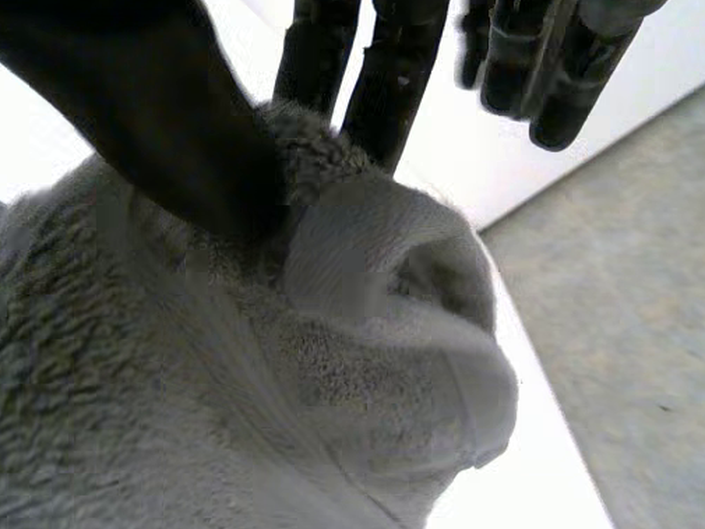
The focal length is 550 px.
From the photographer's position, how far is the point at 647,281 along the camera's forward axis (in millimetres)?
667

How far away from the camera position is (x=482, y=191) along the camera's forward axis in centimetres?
81.3

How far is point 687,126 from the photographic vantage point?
73.4 cm

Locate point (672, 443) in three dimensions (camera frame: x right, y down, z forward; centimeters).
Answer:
(32.6, 18.2, 56.5)

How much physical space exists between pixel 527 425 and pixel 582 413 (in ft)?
0.53

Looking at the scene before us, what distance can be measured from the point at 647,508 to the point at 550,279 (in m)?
0.30

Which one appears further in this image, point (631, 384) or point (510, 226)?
point (510, 226)

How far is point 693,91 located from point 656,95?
0.165 feet

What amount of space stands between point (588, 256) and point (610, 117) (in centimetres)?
19.7

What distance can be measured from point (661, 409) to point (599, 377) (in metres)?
0.07

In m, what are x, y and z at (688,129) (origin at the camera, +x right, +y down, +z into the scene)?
(0.442, -0.178, 0.730)

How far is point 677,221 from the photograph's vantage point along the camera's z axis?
67.9cm

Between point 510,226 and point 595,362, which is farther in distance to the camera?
point 510,226

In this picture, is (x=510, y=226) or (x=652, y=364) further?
(x=510, y=226)

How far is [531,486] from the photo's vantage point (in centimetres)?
43.3

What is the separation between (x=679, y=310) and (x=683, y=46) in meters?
0.33

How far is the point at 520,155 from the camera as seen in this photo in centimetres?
77.8

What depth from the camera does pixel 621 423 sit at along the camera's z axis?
0.60 metres

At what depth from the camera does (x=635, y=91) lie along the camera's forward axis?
0.74 meters

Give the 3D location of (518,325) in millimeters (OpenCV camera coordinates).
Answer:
(217, 80, 725)

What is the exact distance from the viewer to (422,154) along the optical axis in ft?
2.46
